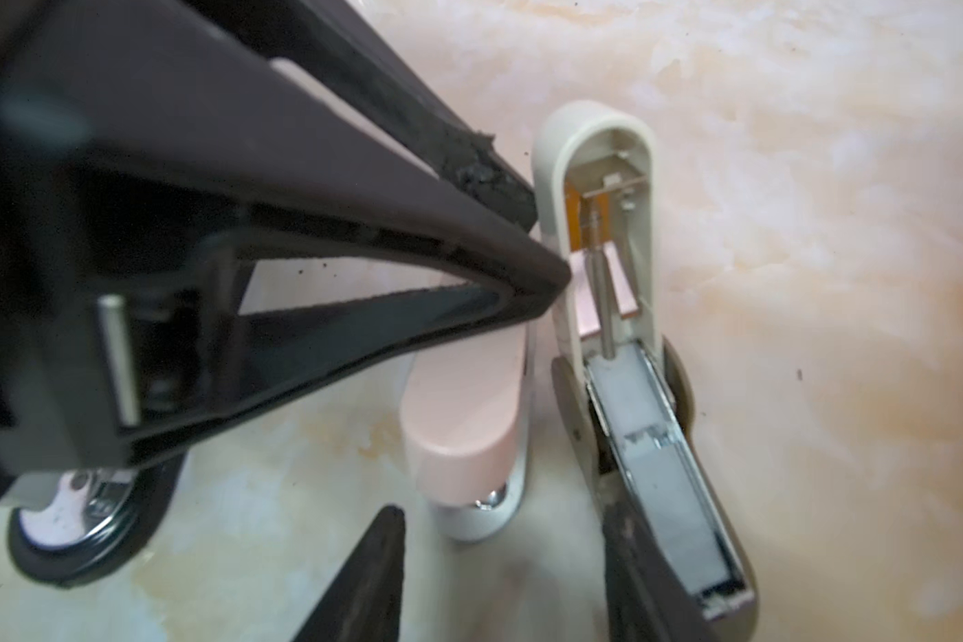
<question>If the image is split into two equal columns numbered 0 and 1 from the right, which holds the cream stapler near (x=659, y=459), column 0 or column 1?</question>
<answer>column 0</answer>
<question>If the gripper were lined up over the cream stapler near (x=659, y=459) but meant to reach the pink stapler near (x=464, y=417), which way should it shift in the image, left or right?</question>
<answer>left</answer>
